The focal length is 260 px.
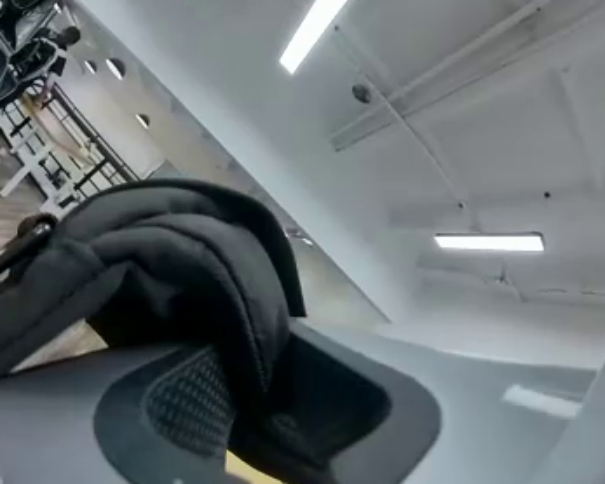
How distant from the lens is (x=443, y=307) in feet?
13.36

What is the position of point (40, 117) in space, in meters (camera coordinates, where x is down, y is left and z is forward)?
(-1.064, 2.410, 1.523)

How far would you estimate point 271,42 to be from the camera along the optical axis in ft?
9.60

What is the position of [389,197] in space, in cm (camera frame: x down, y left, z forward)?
(-65.2, -134.6, 395.8)

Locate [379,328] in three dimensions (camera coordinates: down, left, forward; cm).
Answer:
(152.4, -134.7, 462.3)

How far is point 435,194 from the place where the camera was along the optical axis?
3.26 m

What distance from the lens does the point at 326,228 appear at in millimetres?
3788

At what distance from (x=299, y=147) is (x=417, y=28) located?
2127mm

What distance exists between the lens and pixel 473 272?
3550 millimetres

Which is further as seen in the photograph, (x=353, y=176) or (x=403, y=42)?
(x=353, y=176)

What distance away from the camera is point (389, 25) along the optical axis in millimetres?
1944

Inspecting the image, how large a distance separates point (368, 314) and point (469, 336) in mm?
1888

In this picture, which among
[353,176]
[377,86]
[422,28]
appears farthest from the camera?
[353,176]

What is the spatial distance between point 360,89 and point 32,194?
3.60 meters

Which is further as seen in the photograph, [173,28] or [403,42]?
[173,28]

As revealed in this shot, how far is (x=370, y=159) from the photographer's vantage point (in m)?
3.58

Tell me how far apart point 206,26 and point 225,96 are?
47.52 inches

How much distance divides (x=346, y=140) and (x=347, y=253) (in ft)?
5.42

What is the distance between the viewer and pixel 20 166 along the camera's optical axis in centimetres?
199.2

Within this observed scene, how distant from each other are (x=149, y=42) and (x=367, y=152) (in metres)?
3.44

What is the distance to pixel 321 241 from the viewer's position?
376.1 cm

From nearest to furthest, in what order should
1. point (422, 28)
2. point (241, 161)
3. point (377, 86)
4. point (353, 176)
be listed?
1. point (422, 28)
2. point (377, 86)
3. point (241, 161)
4. point (353, 176)

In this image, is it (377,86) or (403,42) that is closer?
(403,42)
